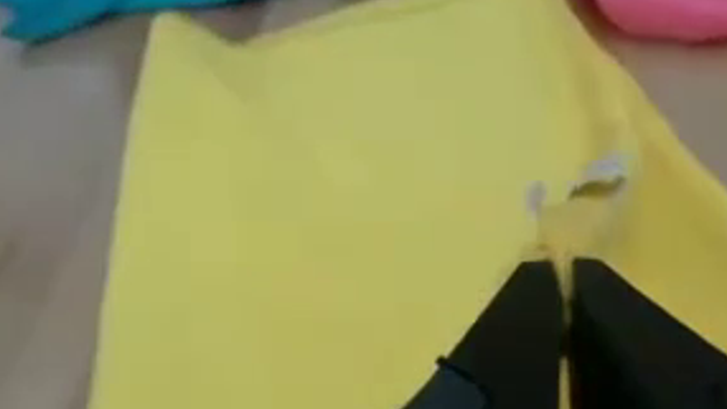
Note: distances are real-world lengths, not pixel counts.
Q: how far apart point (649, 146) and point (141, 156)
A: Roughly 18.9 centimeters.
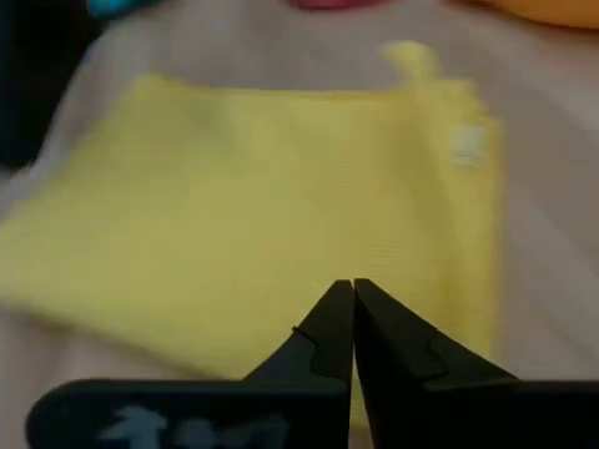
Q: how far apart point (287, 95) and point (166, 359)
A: Roughly 14.1 centimeters.
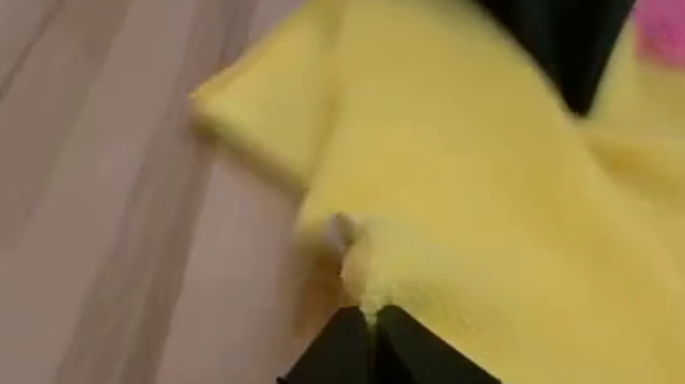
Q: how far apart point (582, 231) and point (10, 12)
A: Roughly 21.2 centimeters.
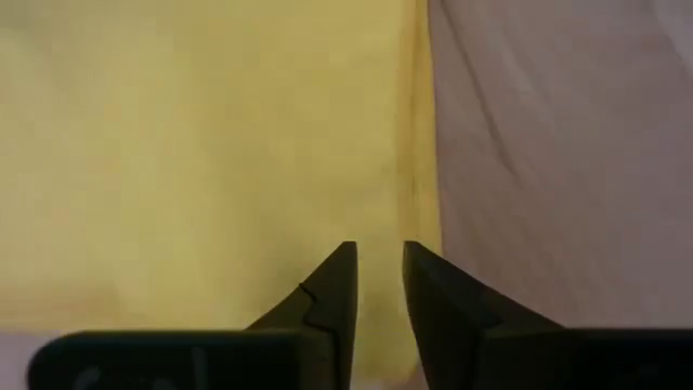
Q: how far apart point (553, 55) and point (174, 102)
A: Roughly 16.6 centimeters.
